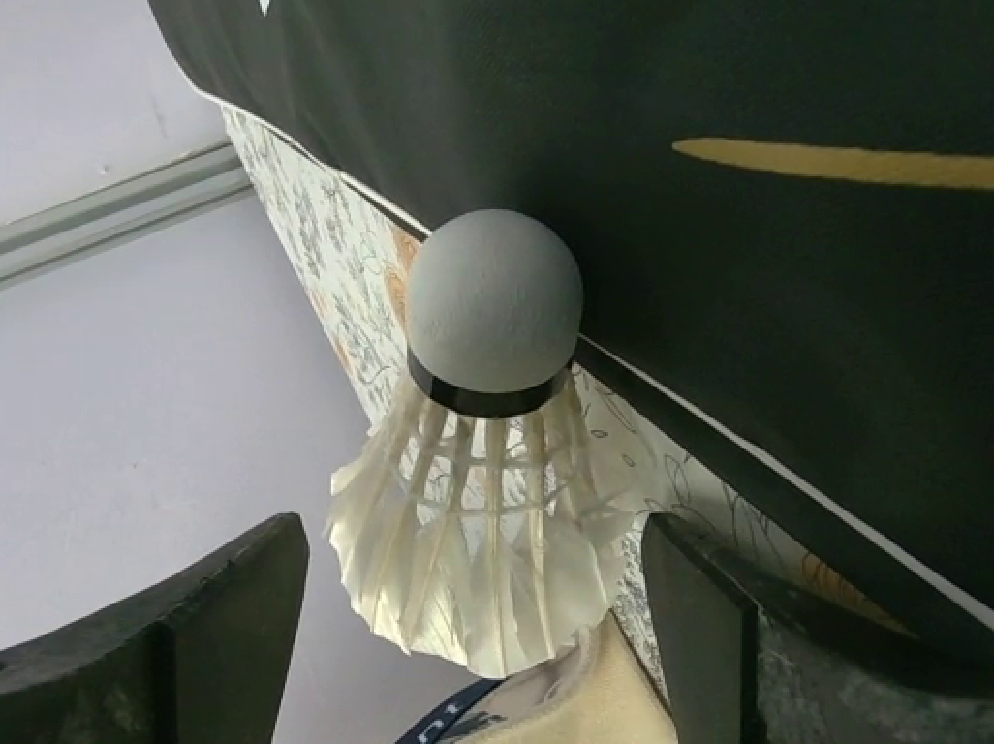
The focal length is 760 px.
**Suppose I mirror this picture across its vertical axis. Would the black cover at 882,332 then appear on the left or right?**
Left.

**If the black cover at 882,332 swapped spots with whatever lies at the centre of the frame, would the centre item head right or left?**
Right.

